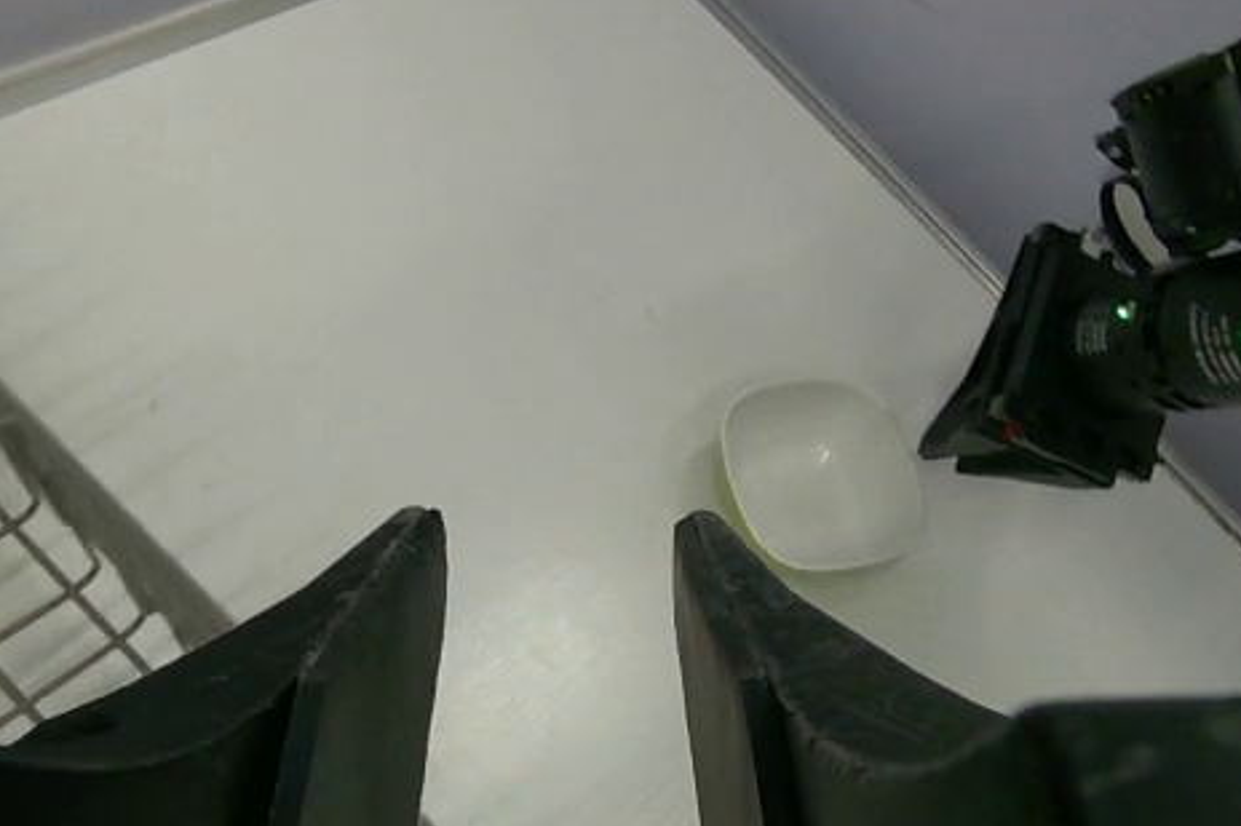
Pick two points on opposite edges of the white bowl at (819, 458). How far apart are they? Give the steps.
True size ≈ 10.6 cm
Edges: (804, 382), (841, 568)
Size in pixels = √((841 − 804)² + (568 − 382)²) = 190 px
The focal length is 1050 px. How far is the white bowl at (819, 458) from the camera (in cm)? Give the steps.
Distance from the camera = focal length × true size ÷ size in pixels = 1050 × 10.6 ÷ 190 = 58.6 cm
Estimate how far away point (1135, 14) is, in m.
0.57
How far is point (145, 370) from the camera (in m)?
0.50
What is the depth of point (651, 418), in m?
0.56
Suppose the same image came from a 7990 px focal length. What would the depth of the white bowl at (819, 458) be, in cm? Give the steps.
Distance from the camera = focal length × true size ÷ size in pixels = 7990 × 10.6 ÷ 190 = 445.8 cm
